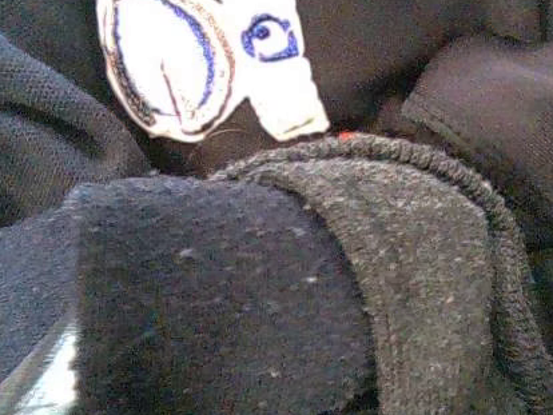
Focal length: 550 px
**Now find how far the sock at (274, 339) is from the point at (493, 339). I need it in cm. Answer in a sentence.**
The distance separating the point at (493, 339) and the sock at (274, 339) is roughly 3.4 cm.

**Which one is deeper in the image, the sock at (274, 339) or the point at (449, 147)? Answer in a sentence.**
Ranking the point at (449, 147) and the sock at (274, 339) by depth, the farther comes out as the point at (449, 147).

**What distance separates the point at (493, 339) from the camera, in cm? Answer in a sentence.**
The estimated depth of the point at (493, 339) from the camera is 7.4 cm.

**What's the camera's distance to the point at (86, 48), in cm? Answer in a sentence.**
Relative to the camera, the point at (86, 48) sits at a depth of 12.7 cm.

